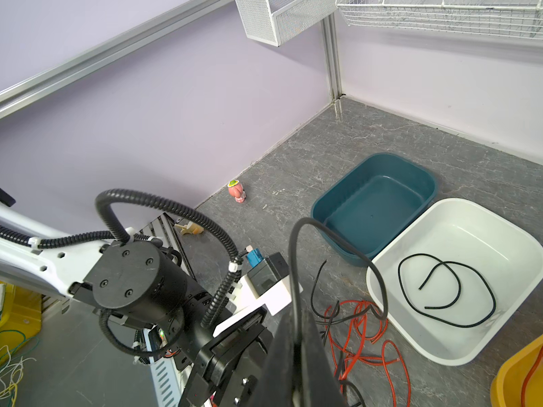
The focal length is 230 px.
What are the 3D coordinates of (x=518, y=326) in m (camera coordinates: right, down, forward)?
(0.366, 0.170, 0.305)

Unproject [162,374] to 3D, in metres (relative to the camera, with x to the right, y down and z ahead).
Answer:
(-0.200, 0.299, 0.462)

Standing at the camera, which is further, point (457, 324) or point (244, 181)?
point (244, 181)

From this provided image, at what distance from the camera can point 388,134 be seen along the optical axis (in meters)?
0.618

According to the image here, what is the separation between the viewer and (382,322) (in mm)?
373

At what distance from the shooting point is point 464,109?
51.6cm

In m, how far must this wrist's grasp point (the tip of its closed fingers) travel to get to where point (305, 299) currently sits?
0.376

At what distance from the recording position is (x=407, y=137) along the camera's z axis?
589mm

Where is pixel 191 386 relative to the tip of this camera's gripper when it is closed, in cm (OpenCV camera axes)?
(-7.9, 10.4, 12.0)

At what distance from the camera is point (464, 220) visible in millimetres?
389

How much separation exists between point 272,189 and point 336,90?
473 mm

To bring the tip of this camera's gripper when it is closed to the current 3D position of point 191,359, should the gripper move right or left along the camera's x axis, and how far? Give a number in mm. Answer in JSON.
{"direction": "left", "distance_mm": 88}

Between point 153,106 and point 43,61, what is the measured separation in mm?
181

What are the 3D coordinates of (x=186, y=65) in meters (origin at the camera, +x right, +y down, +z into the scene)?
(-0.203, -0.315, 0.569)

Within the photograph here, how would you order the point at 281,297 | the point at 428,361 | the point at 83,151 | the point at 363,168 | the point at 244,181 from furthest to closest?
1. the point at 244,181
2. the point at 83,151
3. the point at 363,168
4. the point at 428,361
5. the point at 281,297

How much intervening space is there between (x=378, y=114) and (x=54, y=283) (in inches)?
30.96

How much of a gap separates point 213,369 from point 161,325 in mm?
78

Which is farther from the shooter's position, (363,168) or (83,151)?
(83,151)

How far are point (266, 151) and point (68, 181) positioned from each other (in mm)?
513

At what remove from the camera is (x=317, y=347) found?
0.068 meters

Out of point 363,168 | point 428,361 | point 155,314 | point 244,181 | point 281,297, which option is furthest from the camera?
point 244,181

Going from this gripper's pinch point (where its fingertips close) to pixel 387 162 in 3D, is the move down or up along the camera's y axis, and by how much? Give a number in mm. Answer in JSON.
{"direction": "up", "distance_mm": 137}

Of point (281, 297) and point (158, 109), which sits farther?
point (158, 109)

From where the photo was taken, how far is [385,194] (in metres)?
0.507

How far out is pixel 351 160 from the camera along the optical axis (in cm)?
60.9

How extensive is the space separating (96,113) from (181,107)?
0.174m

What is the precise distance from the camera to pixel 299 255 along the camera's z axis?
0.502 metres
